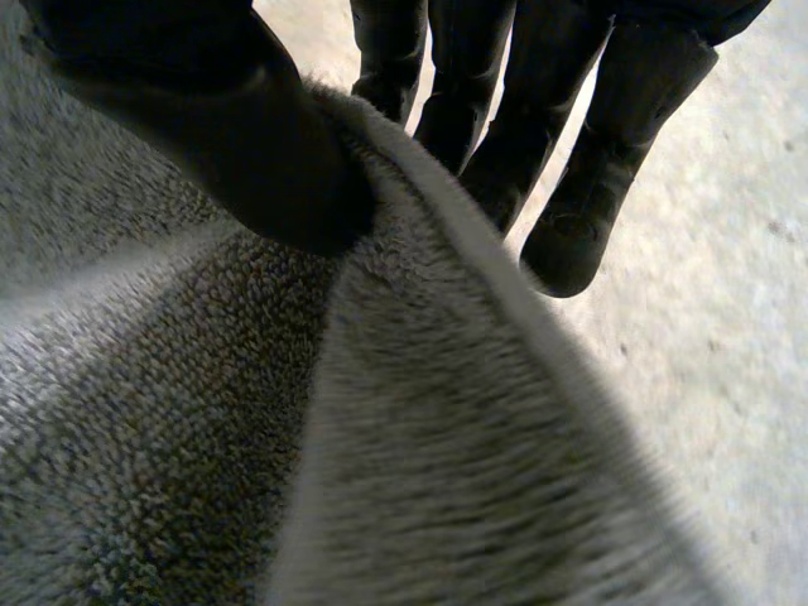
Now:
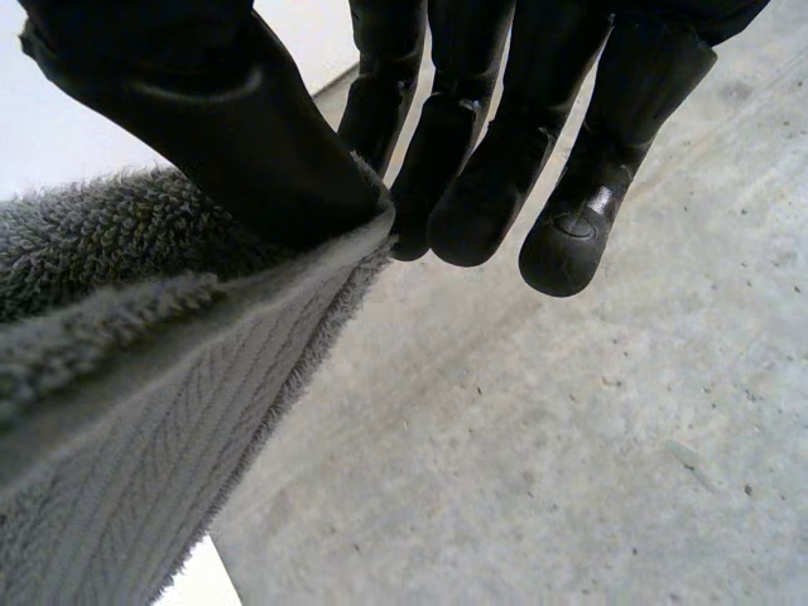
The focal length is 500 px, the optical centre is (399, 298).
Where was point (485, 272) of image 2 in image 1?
hidden
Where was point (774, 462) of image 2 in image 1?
[639, 316]
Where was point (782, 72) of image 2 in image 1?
out of view
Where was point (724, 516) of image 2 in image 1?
[615, 379]
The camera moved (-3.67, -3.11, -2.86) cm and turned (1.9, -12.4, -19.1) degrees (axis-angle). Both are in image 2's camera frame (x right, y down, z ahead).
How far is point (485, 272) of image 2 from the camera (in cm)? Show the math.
Match in image 1: hidden, so can't triangulate
Depth by eye ≈ 76.2 cm
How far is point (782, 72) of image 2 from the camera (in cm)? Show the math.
Match in image 1: out of view, so can't triangulate
Depth by eye ≈ 77.0 cm
